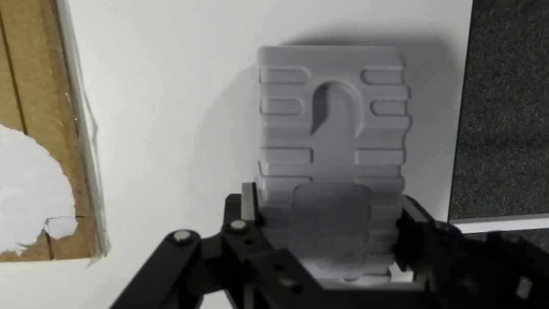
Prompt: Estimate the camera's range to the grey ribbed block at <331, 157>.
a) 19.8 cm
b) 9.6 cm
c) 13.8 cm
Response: c)

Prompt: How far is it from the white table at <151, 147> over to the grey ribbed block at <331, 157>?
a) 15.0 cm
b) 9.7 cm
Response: b)

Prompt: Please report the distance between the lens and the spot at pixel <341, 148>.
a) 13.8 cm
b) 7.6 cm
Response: a)

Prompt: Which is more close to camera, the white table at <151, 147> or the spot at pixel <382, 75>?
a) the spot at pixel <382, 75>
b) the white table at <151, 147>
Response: a)

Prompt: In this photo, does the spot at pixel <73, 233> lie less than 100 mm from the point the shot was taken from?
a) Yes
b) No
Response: b)

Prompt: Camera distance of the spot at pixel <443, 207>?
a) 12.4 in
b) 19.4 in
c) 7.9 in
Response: c)

